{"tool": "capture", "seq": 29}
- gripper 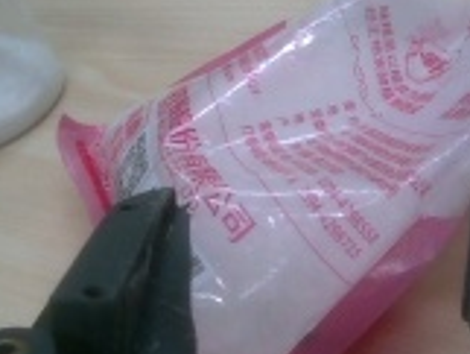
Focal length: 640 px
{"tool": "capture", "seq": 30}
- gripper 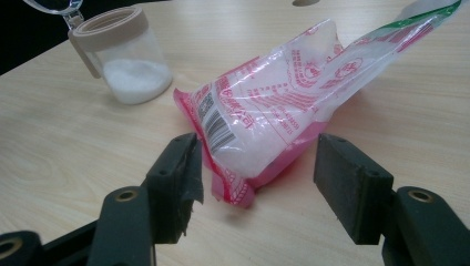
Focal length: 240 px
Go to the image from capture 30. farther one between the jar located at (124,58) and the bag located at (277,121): The jar.
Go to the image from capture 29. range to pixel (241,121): 7.0 inches.
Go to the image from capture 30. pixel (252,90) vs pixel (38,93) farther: Pixel (38,93).
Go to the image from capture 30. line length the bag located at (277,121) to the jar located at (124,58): 7.8 inches.
